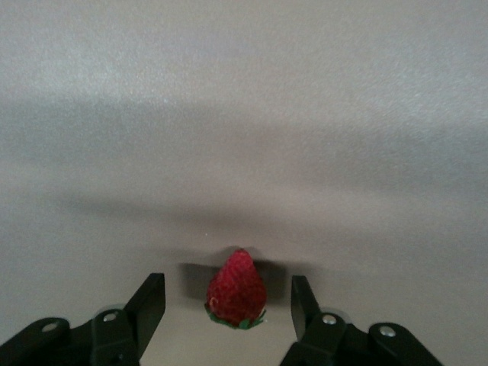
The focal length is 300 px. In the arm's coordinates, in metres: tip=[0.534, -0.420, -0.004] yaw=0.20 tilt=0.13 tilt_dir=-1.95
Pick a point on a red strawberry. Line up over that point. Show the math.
Red strawberry: pixel (236, 293)
Where the gripper would land: (227, 298)
Error right in the picture ≈ 0.007 m
Error up in the picture ≈ 0.015 m
Picture right, in the arm's axes = (cos(yaw), sin(yaw)) = (cos(0.20), sin(0.20)) = (0.980, 0.199)
Picture up, in the arm's axes = (-sin(yaw), cos(yaw)) = (-0.199, 0.980)
Move = error right · picture right + error up · picture up = 0.007 · (0.980, 0.199) + 0.015 · (-0.199, 0.980) = (0.004, 0.016) m
Goal = tip + move = (0.534, -0.420) + (0.004, 0.016) = (0.538, -0.404) m
Length of the move = √(0.004² + 0.016²) = 0.016 m
Lined up before the move (within 0.02 m)? 0.016 < 0.02, so yes
